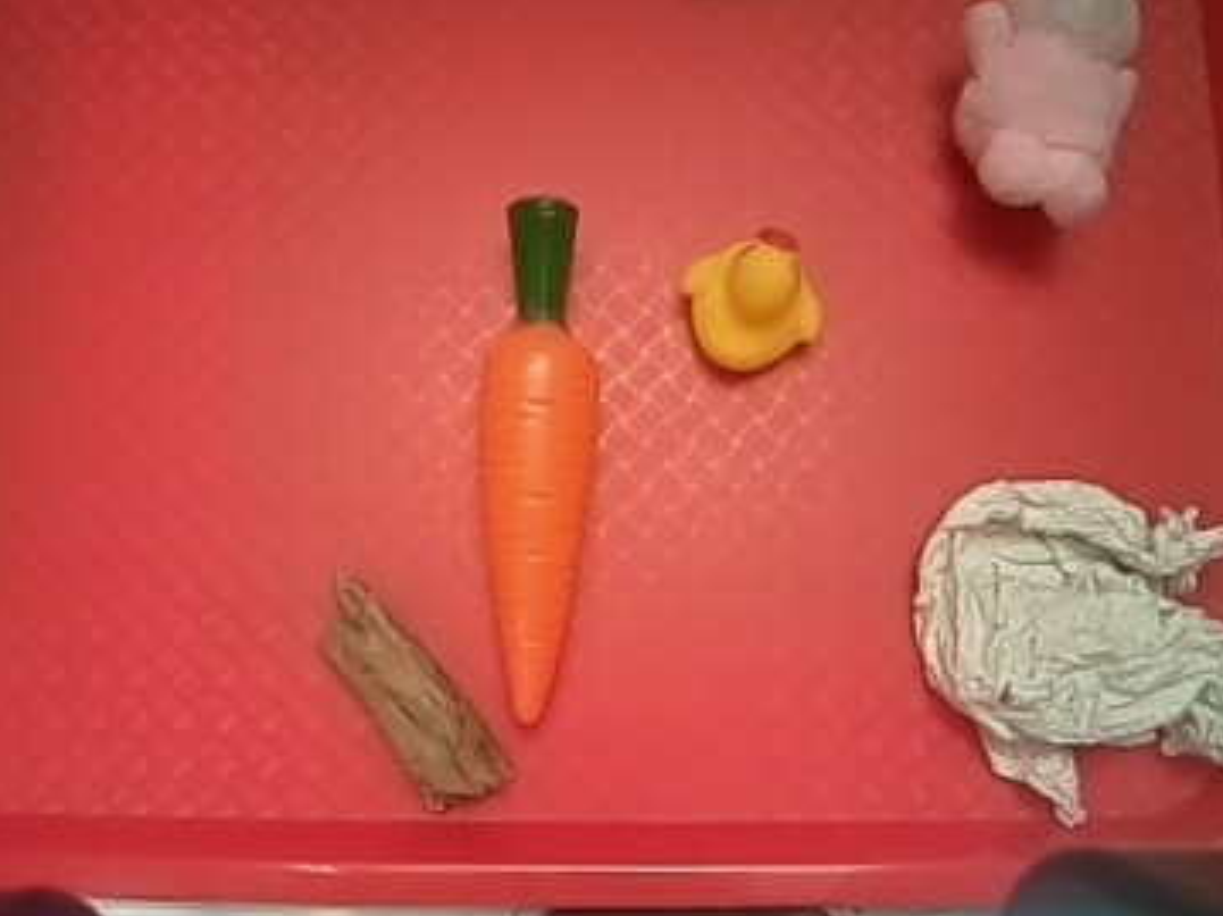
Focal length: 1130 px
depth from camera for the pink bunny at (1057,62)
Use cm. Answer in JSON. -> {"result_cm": 27}
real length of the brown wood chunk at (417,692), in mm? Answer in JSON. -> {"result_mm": 63}
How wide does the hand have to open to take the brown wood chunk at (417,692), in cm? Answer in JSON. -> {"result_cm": 2}
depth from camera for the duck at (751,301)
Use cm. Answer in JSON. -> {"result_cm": 28}
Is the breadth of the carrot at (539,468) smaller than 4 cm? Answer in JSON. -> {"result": true}
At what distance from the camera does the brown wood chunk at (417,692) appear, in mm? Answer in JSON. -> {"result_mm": 281}
